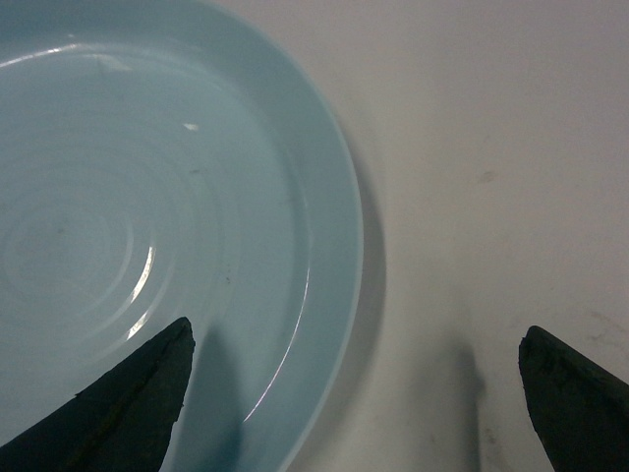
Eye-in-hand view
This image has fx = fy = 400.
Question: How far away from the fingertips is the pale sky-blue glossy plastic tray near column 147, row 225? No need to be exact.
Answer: Approx. 7 centimetres.

